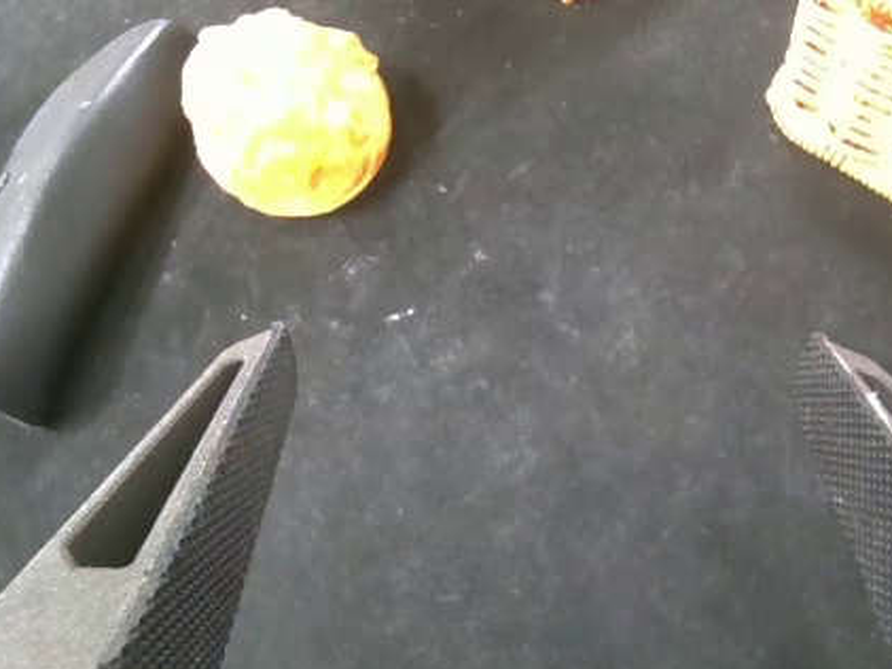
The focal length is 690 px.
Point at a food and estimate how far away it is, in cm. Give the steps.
Position in the image: (282, 87)
Edge pixels: (195, 141), (382, 84)
Apparent size = √((382 - 195)² + (141 - 84)²) = 195 px
Physical size ≈ 7.2 cm
Depth = focal length × physical size / apparent size = 690 × 7.2 / 195 = 25.5 cm
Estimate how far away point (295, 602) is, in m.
0.219
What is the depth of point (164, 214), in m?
0.295
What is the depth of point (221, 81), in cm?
24.6
